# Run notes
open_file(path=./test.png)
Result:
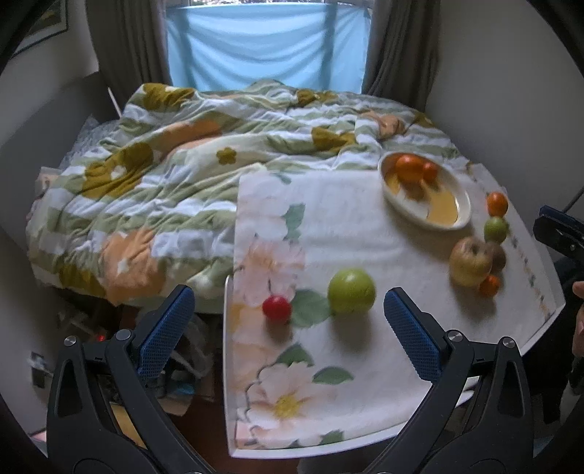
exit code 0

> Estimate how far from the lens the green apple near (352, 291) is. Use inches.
~8.4 in
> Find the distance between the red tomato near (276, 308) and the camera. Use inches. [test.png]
~8.9 in
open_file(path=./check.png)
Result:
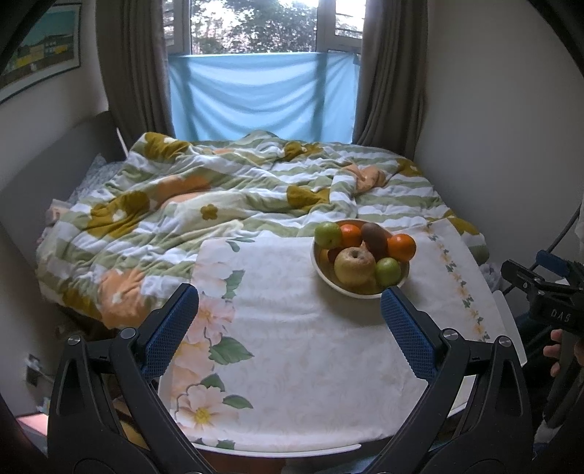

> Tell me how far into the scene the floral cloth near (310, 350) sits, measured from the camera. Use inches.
~12.1 in
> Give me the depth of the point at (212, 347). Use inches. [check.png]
~11.9 in
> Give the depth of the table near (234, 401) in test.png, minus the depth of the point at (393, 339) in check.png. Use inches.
-5.4 in
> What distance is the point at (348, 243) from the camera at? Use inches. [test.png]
~12.0 in
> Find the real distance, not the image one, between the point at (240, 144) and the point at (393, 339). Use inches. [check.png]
~48.2 in
